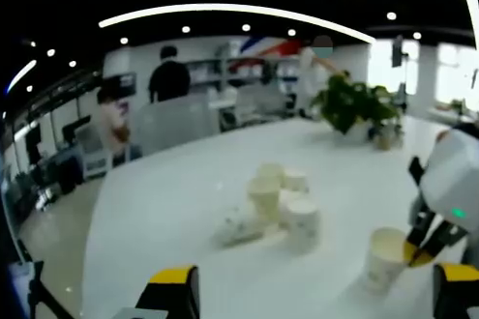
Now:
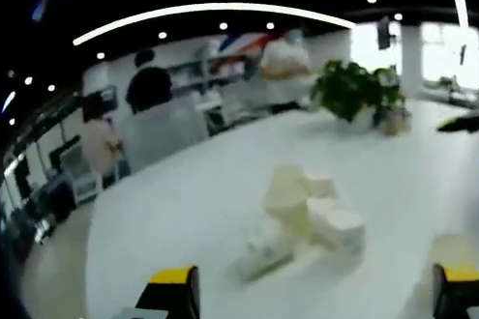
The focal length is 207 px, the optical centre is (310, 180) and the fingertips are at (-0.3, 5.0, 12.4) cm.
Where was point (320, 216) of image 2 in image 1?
[284, 202]
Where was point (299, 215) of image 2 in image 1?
[272, 202]
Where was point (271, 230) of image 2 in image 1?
[247, 210]
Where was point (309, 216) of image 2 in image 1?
[279, 203]
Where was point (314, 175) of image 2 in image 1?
[292, 173]
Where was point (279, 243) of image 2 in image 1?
[251, 222]
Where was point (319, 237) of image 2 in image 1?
[286, 223]
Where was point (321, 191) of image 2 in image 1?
[294, 186]
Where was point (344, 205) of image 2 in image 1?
[308, 198]
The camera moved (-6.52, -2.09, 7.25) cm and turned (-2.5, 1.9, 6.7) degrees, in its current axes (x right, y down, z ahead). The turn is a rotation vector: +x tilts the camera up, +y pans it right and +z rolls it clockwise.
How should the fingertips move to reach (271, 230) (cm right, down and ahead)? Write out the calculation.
In image 1: (247, 210)
Lens distortion: too large to triangulate
Depth by eye ≈ 28.6 cm
Right of the camera ≈ -5.6 cm
Down from the camera ≈ 7.2 cm
From the fingertips = (right, down, depth) - fingertips = (-5.6, 7.2, 28.6) - (-0.3, 5.0, 12.4) = (-5.3, 2.2, 16.2) cm
Would the fingertips close on that exact spot? no
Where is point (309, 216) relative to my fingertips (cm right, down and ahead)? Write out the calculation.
In image 1: (279, 203)
Lens distortion: small
Without the rotation = (279, 203) rotated by (2.5, -1.9, -6.7) degrees = (274, 198)
Parallax in x = 274 - 309 = -35 px
Pixels from centre = 274 - 310 = -36 px
Depth = (focal length × move right - pixels from centre × move ahead) / parallax = (207 × (-6.52) - (-36) × 7.25) / (-35) = (-1349.64 - (-261)) / (-35) = -1088.64 / (-35) = 31.1 cm
Right of the camera = (x - centre x) × depth / focal length = (309 - 310) × 31.1 / 207 = -0.2 cm
Down from the camera = (y - centre y) × depth / focal length = (216 - 180) × 31.1 / 207 = 5.4 cm
From the fingertips = (right, down, depth) - fingertips = (-0.2, 5.4, 31.1) - (-0.3, 5.0, 12.4) = (0.1, 0.4, 18.7) cm
Would the fingertips close on that exact spot? no
